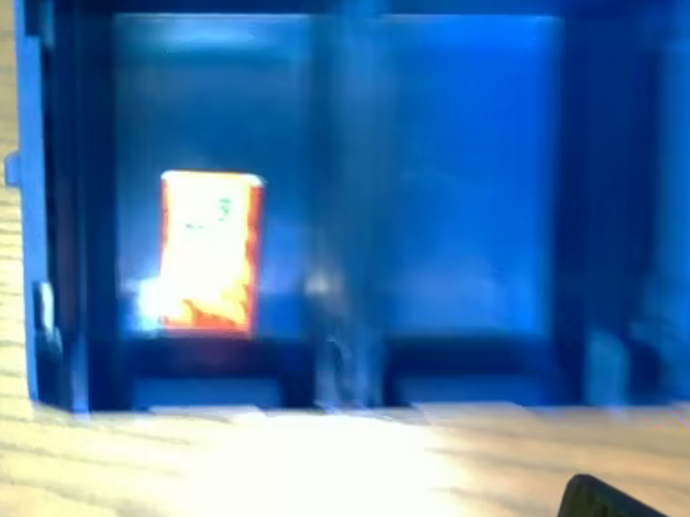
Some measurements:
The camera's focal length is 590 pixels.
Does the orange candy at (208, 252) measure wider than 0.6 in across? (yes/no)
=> Yes.
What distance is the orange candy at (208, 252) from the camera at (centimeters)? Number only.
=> 20.5
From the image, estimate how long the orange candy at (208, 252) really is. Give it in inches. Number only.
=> 2.3
